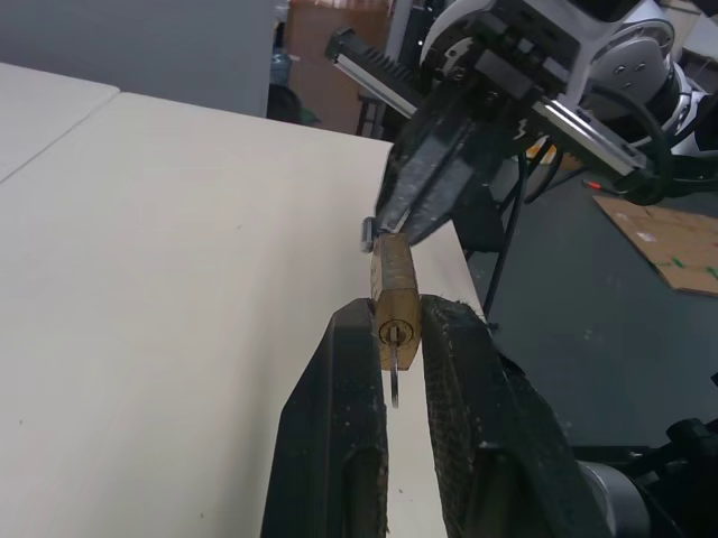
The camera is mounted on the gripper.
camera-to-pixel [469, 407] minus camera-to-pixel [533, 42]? -75 mm
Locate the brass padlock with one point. [395, 300]
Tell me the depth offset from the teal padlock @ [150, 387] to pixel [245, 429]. Teal padlock not found
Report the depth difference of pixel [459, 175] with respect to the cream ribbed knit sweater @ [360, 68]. Not in view
